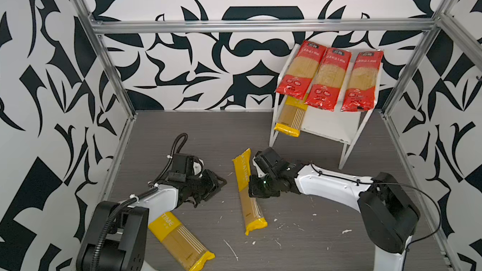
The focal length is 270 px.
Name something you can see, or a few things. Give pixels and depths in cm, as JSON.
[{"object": "white two-tier shelf", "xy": [343, 127], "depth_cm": 96.4}]
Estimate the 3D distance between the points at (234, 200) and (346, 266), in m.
0.408
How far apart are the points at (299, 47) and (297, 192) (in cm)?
52.8
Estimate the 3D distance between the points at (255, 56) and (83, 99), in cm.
64.8
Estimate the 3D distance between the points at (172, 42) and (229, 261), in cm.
80.1
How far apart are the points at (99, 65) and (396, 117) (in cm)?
131.4
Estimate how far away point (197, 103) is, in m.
1.251
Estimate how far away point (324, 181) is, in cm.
59.8
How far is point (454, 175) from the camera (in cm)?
88.2
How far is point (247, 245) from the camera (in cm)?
86.1
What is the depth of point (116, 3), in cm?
91.0
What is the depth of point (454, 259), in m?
0.877
